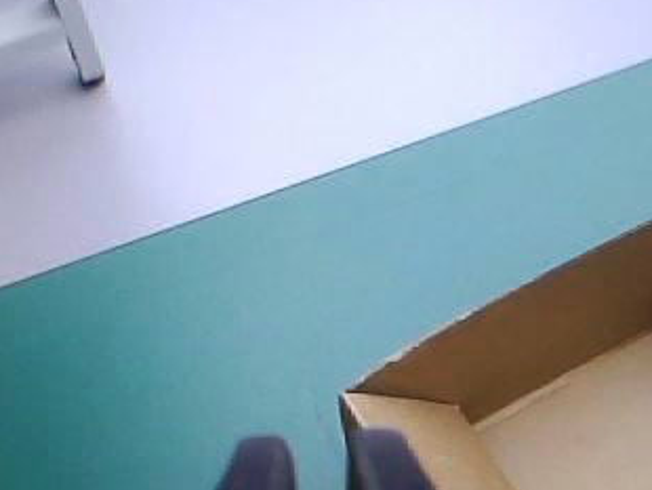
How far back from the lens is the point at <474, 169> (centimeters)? About 77 cm
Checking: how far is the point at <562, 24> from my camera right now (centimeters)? About 179 cm
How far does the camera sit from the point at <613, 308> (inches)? About 24 in
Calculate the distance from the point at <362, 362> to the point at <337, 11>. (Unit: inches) About 53 in
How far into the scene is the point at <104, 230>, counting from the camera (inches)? About 64 in
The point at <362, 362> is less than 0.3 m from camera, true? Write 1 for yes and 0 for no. 0
